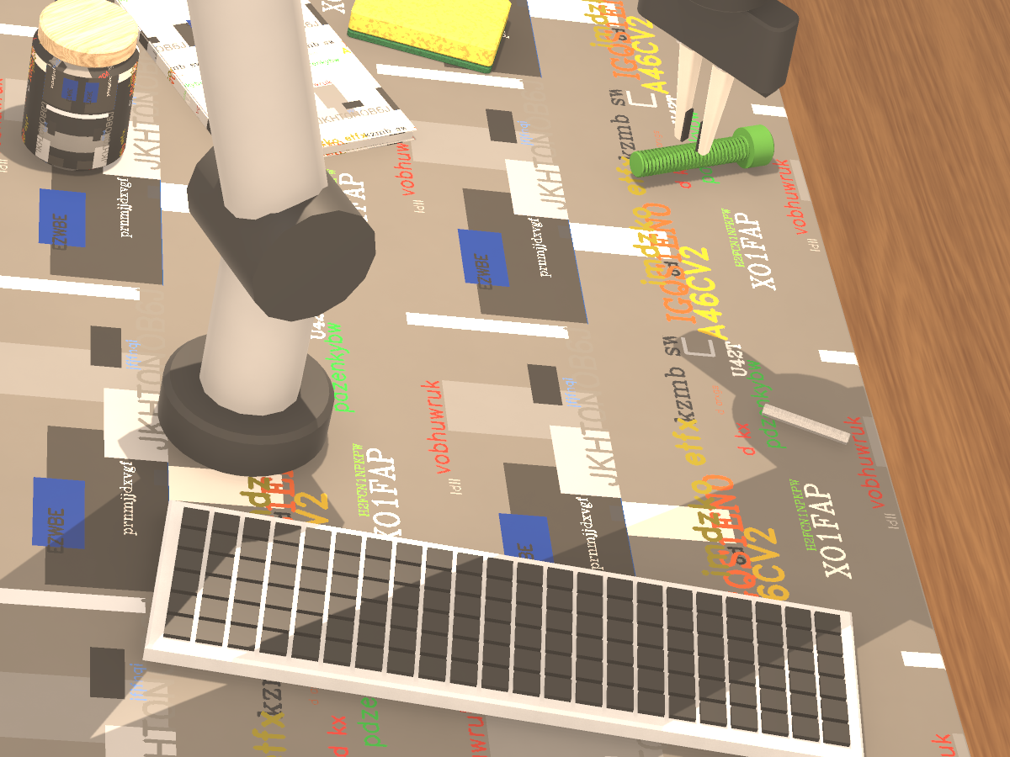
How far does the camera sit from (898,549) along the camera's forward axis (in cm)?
202.4

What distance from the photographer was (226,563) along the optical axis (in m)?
1.864

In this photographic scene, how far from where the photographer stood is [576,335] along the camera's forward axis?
6.985 feet

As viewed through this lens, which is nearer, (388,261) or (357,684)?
(357,684)

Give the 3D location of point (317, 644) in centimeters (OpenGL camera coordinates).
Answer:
(-11.1, -15.7, -182.7)

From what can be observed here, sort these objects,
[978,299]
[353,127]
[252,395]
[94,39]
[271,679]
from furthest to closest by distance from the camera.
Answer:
[978,299]
[353,127]
[94,39]
[252,395]
[271,679]

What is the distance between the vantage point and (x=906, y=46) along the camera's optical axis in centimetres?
370.1

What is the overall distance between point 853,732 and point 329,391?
39.9 centimetres

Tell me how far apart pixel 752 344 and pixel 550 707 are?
42.3 cm

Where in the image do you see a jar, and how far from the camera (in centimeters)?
(81, 84), 210.3 centimeters

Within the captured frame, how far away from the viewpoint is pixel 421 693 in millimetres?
1822

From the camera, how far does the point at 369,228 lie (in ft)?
6.110

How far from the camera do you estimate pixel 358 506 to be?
1.952m

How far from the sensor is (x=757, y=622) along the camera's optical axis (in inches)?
75.50

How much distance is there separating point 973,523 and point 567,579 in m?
1.209

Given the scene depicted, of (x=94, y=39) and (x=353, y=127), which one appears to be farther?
(x=353, y=127)

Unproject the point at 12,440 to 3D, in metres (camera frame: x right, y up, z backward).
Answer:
(-0.308, -0.039, -1.935)

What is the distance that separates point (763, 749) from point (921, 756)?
0.347 ft
